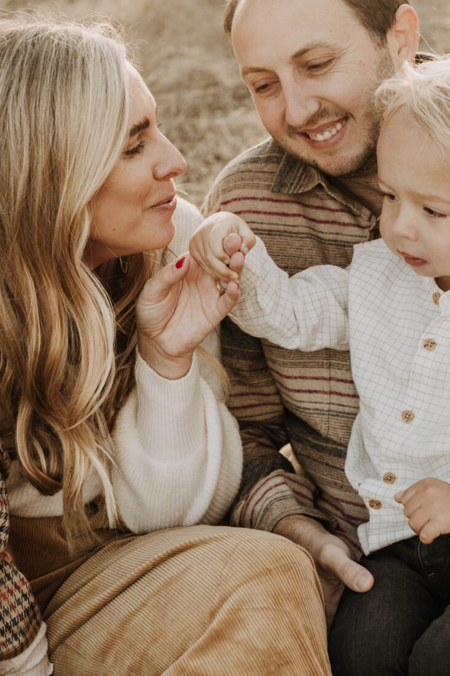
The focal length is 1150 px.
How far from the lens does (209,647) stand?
87.6 inches

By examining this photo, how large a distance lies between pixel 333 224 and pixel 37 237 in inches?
30.0

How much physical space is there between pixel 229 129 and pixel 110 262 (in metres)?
3.10

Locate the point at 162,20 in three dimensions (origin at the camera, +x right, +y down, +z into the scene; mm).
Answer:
(-382, -1974, 7005)

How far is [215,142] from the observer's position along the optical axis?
18.2 feet

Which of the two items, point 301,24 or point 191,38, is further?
point 191,38

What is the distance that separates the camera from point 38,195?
93.1 inches

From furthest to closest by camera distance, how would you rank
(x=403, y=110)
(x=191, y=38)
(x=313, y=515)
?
(x=191, y=38)
(x=313, y=515)
(x=403, y=110)

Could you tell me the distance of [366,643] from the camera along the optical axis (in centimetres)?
240

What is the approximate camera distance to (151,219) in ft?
8.05

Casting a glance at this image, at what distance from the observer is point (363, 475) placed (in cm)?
263

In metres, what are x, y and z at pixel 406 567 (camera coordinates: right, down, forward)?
(0.37, 0.46, 2.51)

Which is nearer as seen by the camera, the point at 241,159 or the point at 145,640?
the point at 145,640

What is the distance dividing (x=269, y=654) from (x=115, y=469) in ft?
1.93

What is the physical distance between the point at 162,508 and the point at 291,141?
891mm

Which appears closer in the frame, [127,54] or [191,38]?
[127,54]

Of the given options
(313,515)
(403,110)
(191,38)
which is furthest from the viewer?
(191,38)

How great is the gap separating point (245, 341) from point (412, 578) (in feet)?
2.21

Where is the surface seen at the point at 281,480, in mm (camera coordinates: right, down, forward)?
(129, 324, 2776)

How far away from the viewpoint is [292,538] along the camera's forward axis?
2.67 metres

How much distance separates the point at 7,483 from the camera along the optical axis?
2.65 metres

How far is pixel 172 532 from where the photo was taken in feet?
8.34

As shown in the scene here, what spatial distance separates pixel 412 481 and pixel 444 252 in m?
0.50
